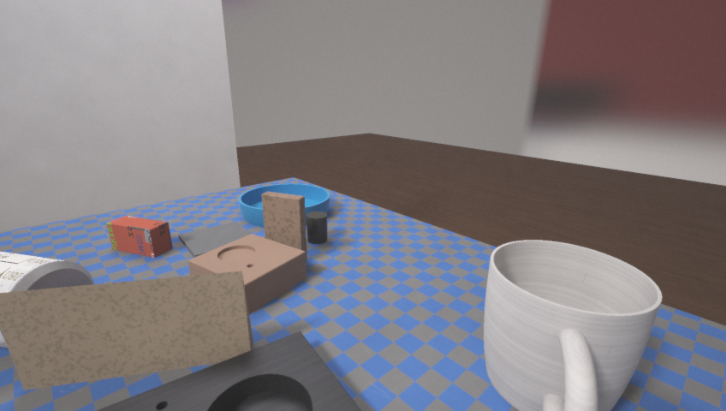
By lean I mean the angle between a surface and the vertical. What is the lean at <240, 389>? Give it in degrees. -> 0
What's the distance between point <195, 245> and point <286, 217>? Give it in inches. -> 4.1
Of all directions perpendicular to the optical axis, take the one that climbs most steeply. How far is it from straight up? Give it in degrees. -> 19
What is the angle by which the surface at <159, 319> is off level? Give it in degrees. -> 90
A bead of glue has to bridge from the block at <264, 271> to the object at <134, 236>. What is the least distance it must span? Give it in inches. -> 2.9
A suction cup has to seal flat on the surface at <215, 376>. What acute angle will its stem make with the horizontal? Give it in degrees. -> 90
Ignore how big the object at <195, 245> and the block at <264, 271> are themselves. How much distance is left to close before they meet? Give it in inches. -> 1.1
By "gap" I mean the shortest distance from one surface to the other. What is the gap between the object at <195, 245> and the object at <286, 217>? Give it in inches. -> 1.2
